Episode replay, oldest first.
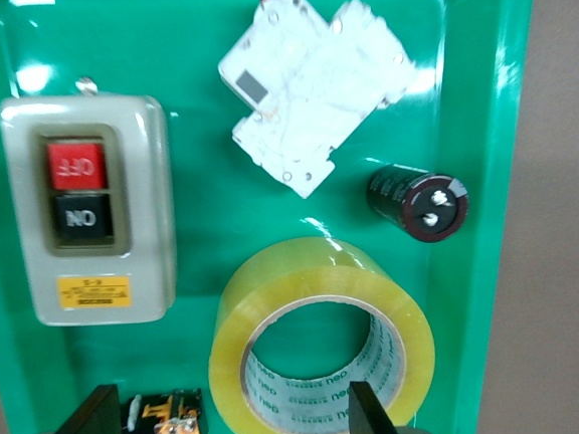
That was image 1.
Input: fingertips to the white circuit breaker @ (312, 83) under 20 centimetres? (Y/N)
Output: Y
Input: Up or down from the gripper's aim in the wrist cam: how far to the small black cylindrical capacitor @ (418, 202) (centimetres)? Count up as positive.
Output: 7.9
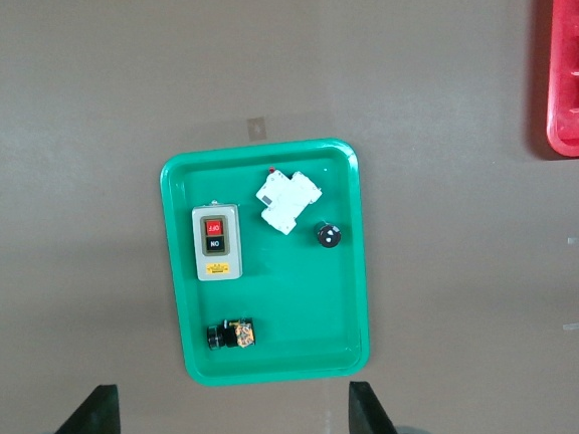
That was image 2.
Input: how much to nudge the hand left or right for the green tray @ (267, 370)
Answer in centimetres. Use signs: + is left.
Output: -2.0
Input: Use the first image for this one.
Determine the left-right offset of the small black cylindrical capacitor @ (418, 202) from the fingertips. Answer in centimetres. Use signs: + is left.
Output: -7.8
